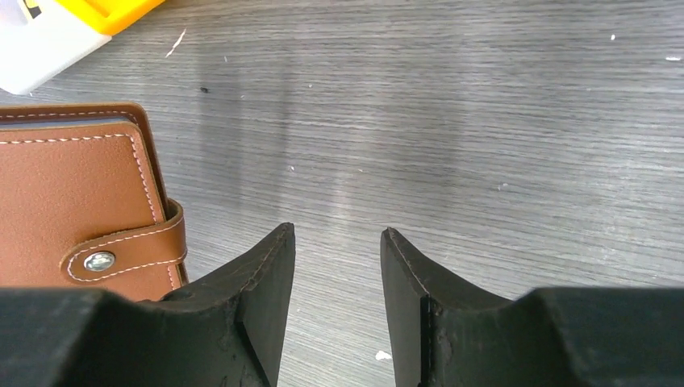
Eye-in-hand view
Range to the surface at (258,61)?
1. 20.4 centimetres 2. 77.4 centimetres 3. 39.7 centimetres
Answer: 1. 20.4 centimetres
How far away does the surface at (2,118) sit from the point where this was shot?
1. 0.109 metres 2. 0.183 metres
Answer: 1. 0.109 metres
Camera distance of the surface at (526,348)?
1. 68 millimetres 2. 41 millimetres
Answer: 2. 41 millimetres
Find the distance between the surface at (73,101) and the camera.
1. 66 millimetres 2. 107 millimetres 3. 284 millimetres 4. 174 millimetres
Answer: 3. 284 millimetres
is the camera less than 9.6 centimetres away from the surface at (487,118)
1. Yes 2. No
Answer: 2. No
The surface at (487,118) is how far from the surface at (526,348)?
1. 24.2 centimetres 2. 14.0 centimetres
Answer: 2. 14.0 centimetres
